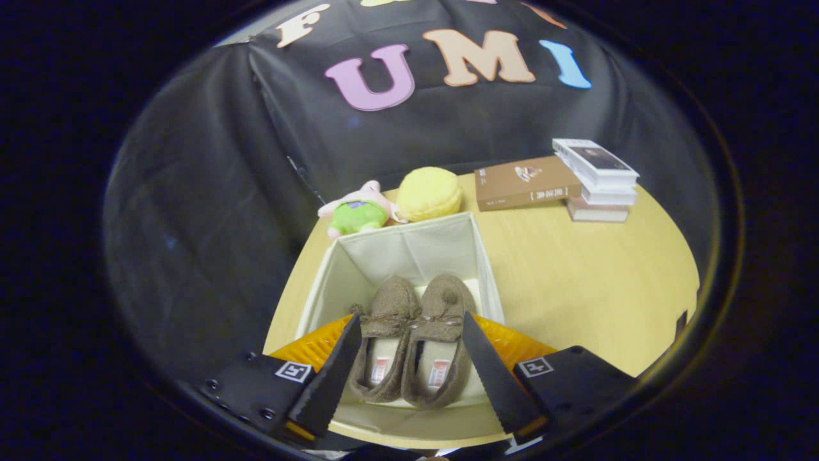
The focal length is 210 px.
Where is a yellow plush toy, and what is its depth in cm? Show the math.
Position in the image: (430, 193)
Edges: (396, 199), (459, 185)
Apparent size = √((459 − 396)² + (199 − 185)²) = 65 px
True size ≈ 14.8 cm
Depth = focal length × true size / apparent size = 210 × 14.8 / 65 = 47.8 cm
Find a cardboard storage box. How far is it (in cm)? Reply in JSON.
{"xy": [419, 250], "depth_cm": 29.2}
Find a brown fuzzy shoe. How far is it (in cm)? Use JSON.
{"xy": [436, 362], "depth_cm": 22.7}
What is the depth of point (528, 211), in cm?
44.0
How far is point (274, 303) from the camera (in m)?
0.538
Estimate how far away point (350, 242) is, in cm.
29.6
